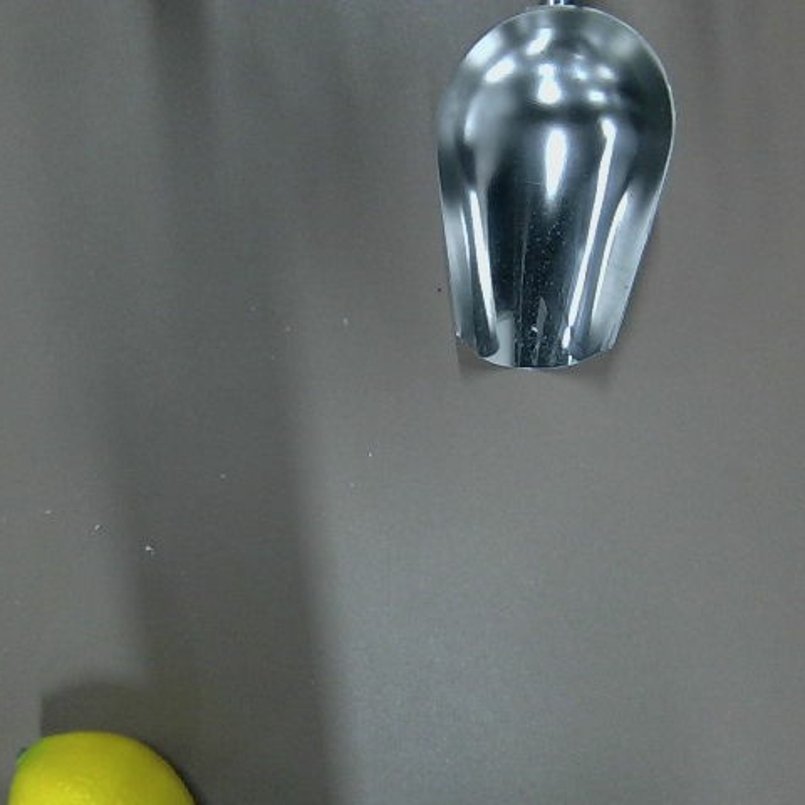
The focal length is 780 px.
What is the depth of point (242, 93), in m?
0.35
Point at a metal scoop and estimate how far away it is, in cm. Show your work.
Pixel: (557, 113)
Edge pixels: (441, 185), (661, 185)
Size in the image = 661 - 441 = 220 px
Physical size ≈ 9.3 cm
Depth = focal length · physical size / size in the image = 780 · 9.3 / 220 = 33.0 cm
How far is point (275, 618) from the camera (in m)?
0.37
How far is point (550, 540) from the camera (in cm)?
36.2
